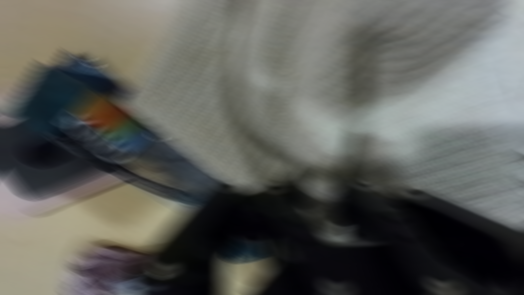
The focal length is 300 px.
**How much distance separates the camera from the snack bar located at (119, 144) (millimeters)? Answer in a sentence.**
The camera's distance to the snack bar located at (119, 144) comes out to 185 millimeters.

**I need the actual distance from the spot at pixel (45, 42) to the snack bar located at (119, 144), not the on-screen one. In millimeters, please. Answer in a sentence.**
The straight-line distance between the spot at pixel (45, 42) and the snack bar located at (119, 144) is 86 millimeters.

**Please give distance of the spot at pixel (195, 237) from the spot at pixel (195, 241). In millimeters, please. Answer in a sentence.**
The straight-line distance between the spot at pixel (195, 237) and the spot at pixel (195, 241) is 2 millimeters.

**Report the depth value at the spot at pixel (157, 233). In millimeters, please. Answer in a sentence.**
In camera coordinates, the spot at pixel (157, 233) has a depth of 227 millimeters.

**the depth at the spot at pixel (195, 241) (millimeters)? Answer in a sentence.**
Looking through the camera, the spot at pixel (195, 241) is about 94 millimeters away.

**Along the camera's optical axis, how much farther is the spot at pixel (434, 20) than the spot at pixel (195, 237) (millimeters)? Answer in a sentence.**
Along the optical axis, the spot at pixel (434, 20) lies beyond the spot at pixel (195, 237) by 45 millimeters.

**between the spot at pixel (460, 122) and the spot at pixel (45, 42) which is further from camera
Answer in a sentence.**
From the camera's viewpoint, the farther of the spot at pixel (460, 122) and the spot at pixel (45, 42) is the spot at pixel (45, 42).

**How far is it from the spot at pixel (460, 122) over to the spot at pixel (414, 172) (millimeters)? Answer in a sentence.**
Measured in 3D, the distance from the spot at pixel (460, 122) to the spot at pixel (414, 172) is 34 millimeters.

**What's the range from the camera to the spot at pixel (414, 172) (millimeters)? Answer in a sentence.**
Seen from the camera, the spot at pixel (414, 172) lies at a depth of 160 millimeters.

